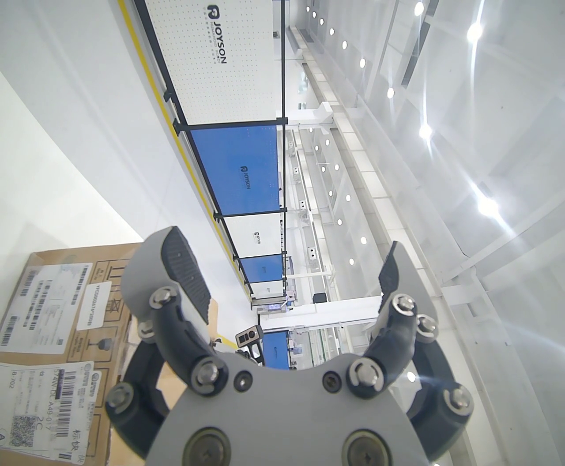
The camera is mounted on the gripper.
ok so point (496, 241) and point (174, 201), which one is further away from the camera in this shot
Tell me briefly.
Point (496, 241), I'd say.
How far is point (449, 99) from where the picture was taken? Tell me briefly.
Roughly 15.1 feet.
Where along the depth axis is point (493, 401), counting from the camera? Tell me briefly.
Approximately 13.3 feet.
